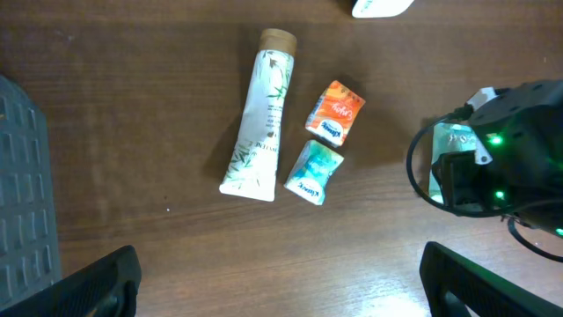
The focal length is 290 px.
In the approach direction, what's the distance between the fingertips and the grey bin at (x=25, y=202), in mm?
149

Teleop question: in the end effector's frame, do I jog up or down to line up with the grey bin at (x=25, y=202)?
down

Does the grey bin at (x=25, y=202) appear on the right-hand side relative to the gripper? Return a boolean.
false

